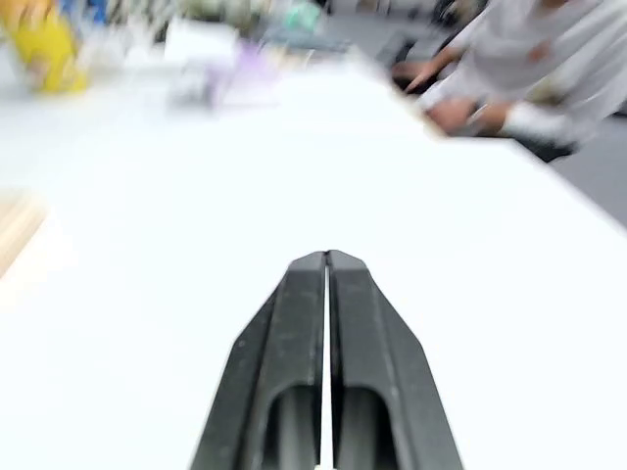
The z-distance from the camera to the spot at pixel x=194, y=303 is 7 inches.
Looking at the spot at pixel x=471, y=77 and the spot at pixel x=385, y=310, the camera sits closer to the spot at pixel x=385, y=310.
The spot at pixel x=203, y=298 and the spot at pixel x=310, y=321 are 6 inches apart.
